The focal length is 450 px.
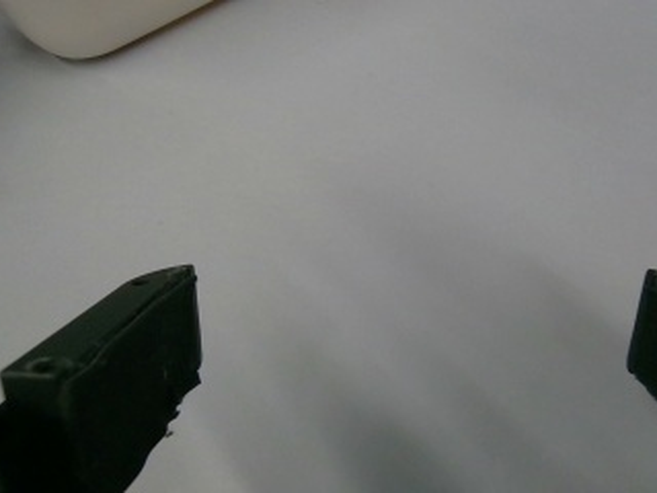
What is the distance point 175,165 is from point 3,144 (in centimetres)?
10.2

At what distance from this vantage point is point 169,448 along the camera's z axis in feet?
0.45

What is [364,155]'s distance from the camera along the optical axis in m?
0.19

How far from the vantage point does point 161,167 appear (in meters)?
0.21

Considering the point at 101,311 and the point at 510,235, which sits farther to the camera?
the point at 510,235

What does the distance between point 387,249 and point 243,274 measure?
5.4cm

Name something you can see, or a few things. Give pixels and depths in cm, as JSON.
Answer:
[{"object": "bin", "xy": [89, 27], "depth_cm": 25.3}]

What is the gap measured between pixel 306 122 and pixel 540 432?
6.31 inches

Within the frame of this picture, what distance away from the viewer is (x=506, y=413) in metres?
0.12

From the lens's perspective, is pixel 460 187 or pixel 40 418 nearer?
pixel 40 418

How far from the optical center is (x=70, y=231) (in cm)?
19.8

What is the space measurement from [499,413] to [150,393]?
9.5 centimetres

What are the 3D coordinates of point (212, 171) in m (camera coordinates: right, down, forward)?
(-0.051, -0.033, 0.204)

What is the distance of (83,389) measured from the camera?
2.39 inches

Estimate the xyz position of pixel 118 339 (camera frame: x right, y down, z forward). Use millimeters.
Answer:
(-30, 14, 68)

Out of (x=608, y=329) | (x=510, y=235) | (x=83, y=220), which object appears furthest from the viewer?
(x=83, y=220)

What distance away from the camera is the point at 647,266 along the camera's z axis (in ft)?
0.47

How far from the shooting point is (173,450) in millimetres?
137
